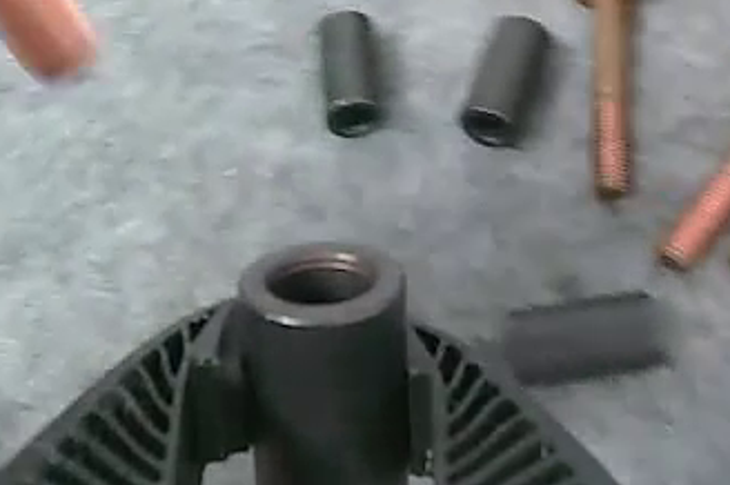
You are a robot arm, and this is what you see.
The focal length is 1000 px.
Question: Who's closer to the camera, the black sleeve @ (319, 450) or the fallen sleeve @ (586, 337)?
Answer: The black sleeve.

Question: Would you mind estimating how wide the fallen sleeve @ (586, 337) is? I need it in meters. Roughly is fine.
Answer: 0.02 m.

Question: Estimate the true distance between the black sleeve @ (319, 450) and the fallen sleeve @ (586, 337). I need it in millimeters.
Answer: 124 mm.

